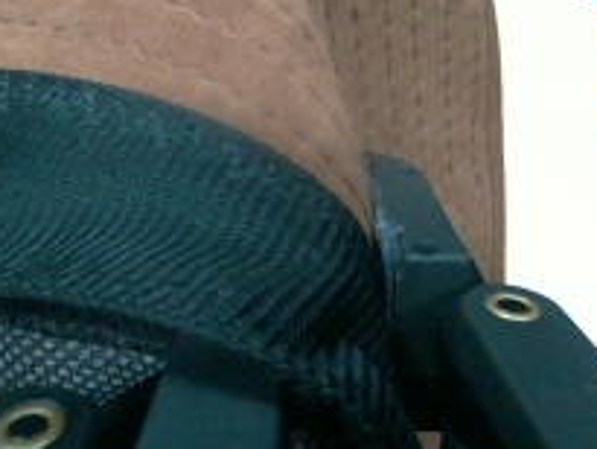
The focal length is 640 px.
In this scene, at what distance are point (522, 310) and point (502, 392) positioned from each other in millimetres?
15

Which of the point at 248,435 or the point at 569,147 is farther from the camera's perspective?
the point at 569,147

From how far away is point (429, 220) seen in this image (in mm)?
91

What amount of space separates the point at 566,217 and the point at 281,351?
28.9 cm

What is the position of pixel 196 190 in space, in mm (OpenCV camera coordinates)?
(-13, -4, 79)

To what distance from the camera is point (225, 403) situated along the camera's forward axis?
64mm

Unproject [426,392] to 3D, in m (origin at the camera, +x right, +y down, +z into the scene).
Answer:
(0.016, 0.021, 0.081)

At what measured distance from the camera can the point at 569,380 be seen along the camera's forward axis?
0.063 metres

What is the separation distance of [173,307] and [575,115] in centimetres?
35.1

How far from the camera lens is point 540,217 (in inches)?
12.78

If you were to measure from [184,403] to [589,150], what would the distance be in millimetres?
340

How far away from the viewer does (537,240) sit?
31.7cm

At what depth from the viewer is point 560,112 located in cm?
36.8

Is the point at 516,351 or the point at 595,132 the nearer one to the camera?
the point at 516,351

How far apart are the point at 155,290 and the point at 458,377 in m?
0.036

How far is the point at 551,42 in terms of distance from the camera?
0.406 m

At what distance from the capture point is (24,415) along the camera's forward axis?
62 millimetres

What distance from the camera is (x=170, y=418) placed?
6.2 centimetres

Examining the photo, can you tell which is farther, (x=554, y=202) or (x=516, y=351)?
(x=554, y=202)

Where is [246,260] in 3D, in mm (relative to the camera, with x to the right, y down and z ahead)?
(-6, 4, 76)

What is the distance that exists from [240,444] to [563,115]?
1.169ft
